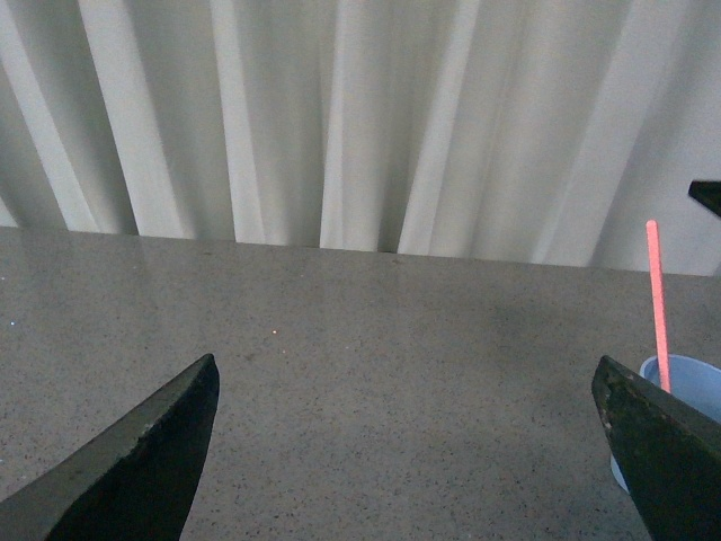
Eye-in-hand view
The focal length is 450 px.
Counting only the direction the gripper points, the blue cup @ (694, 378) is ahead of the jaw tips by 0.184 metres.
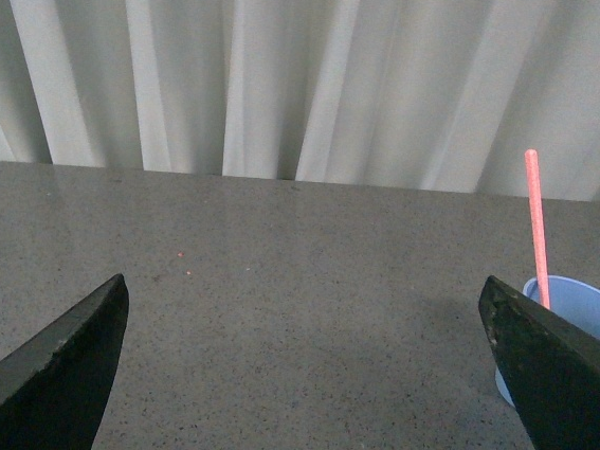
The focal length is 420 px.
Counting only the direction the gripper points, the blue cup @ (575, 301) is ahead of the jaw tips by 0.182 metres.
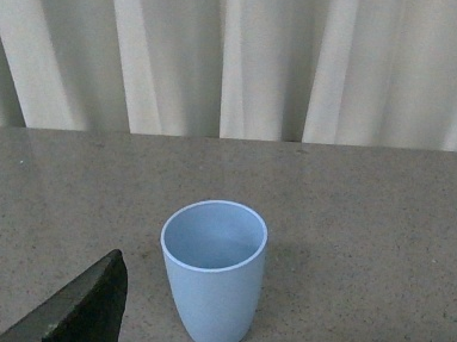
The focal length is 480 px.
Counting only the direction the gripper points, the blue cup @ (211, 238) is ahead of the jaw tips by 0.240 metres.
